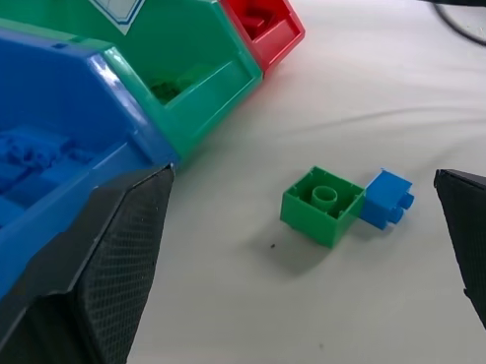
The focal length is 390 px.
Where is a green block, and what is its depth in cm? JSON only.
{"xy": [322, 203], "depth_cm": 19.5}
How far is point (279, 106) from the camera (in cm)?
31.2
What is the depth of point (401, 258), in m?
0.197
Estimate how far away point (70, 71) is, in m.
0.185
